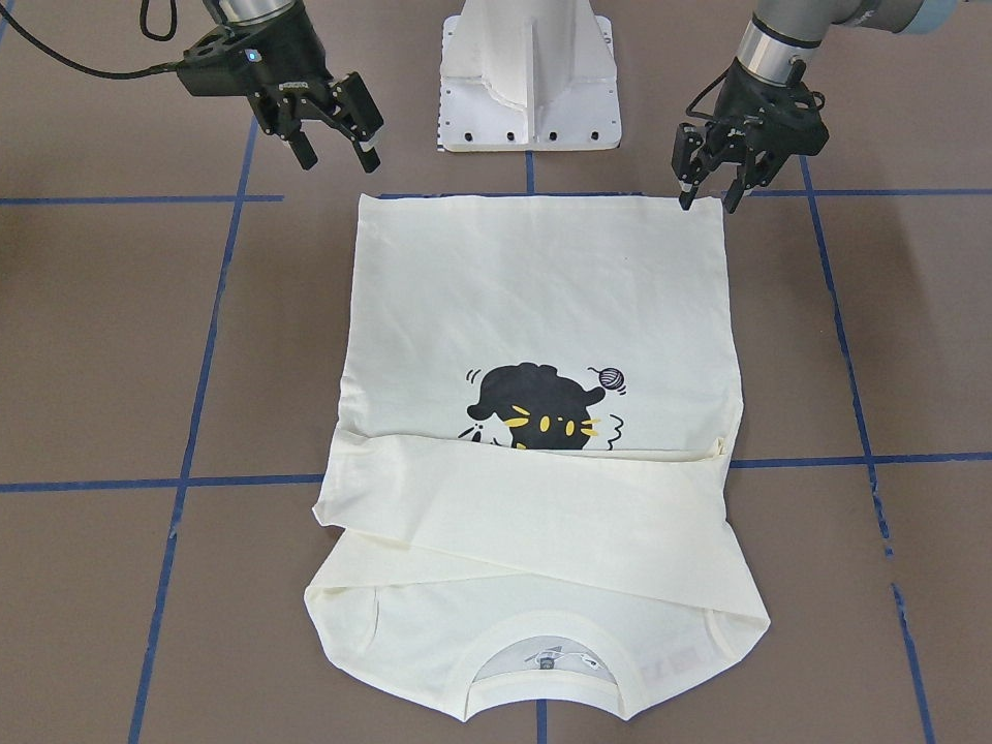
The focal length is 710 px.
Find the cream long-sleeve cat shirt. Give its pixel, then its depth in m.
(530, 502), 0.812 m
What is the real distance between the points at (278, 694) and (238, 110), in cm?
79.8
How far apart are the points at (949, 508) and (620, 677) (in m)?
0.435
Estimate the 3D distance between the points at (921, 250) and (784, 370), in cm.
28.3
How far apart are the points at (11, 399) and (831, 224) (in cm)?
106.7
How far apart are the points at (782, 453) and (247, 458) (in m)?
0.627
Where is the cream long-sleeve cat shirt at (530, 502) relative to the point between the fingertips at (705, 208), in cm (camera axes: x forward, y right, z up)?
-6.6, -21.0, -35.1
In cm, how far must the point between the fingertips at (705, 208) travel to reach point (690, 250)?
9.9
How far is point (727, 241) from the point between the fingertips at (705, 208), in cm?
11.2
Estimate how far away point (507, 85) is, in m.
1.024
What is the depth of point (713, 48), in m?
1.134
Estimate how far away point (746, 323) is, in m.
0.929
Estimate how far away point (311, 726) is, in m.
0.714
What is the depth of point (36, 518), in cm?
78.7
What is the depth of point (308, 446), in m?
0.839
